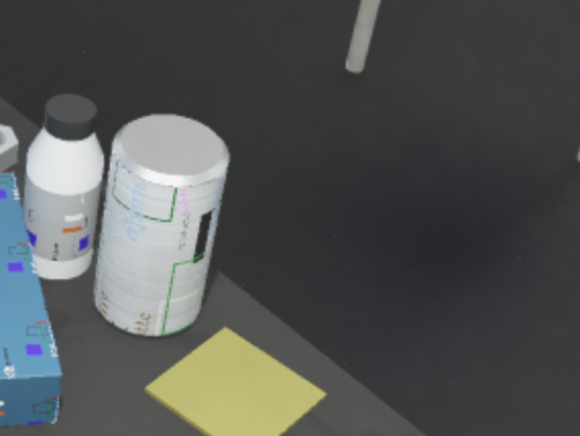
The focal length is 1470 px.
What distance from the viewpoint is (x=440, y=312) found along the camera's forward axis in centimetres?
193.5

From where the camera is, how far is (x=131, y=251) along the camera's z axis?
83.7cm

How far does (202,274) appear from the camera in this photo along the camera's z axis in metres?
0.866

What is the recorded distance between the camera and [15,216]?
0.882 meters

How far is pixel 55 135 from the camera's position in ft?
2.777

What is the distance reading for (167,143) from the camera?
82.7 cm
